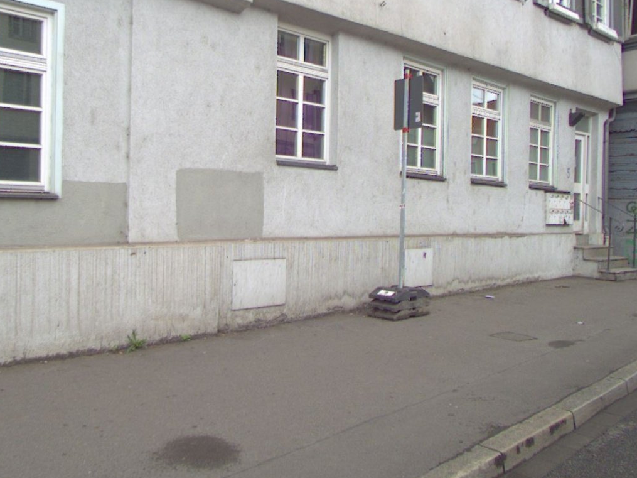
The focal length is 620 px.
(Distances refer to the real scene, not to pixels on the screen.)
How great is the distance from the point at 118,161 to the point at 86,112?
54 cm

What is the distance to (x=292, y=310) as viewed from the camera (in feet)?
24.2

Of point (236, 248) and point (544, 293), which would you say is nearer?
point (236, 248)

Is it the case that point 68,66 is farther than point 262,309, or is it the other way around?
point 262,309

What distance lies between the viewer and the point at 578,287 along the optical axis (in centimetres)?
1151

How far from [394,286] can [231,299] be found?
229cm

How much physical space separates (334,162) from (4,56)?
4.28 meters

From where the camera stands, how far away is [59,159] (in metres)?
5.33

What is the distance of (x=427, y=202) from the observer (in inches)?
381

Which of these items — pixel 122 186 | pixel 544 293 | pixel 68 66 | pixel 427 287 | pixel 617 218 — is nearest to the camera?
pixel 68 66

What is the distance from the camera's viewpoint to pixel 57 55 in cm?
527

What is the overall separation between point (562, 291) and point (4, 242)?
8818 mm

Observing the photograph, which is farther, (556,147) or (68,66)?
(556,147)

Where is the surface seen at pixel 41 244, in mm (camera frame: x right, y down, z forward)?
(-2396, 53, 5138)

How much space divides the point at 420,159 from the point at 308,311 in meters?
3.32

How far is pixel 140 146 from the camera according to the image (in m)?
5.89

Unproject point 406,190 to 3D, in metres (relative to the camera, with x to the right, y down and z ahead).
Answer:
(1.24, -0.68, 9.26)

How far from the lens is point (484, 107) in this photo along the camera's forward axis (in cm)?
1098

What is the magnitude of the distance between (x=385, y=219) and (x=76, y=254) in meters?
4.72

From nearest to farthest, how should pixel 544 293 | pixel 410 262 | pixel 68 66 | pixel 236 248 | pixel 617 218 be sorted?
pixel 68 66, pixel 236 248, pixel 410 262, pixel 544 293, pixel 617 218

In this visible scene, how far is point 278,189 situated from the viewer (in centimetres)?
730

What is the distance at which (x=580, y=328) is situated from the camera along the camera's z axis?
7790 mm

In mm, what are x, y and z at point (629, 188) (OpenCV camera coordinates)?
(6964, -1137, 15316)
